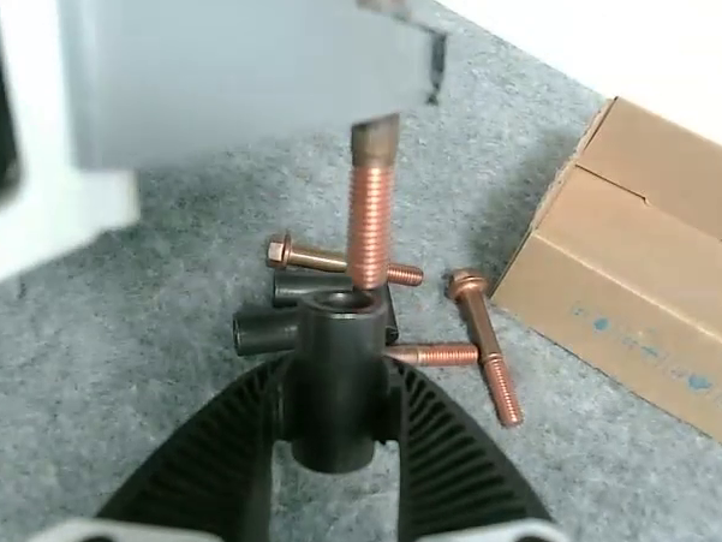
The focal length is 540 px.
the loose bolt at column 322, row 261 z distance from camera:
24.9 cm.
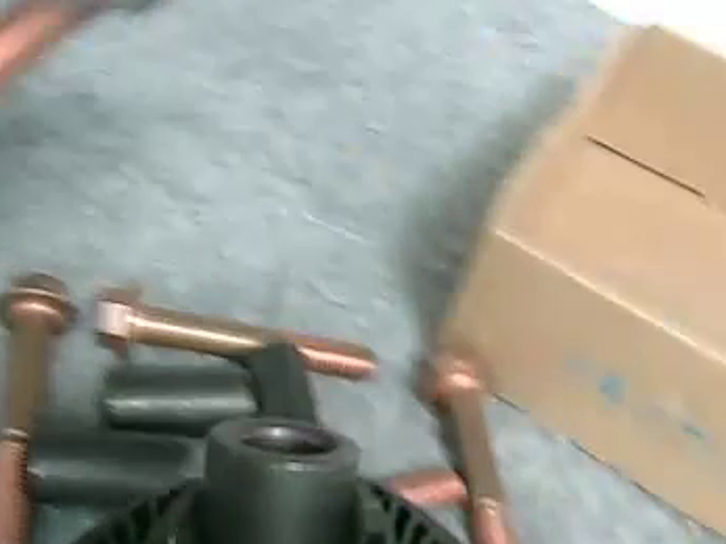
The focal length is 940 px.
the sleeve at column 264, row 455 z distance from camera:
10.9 cm.
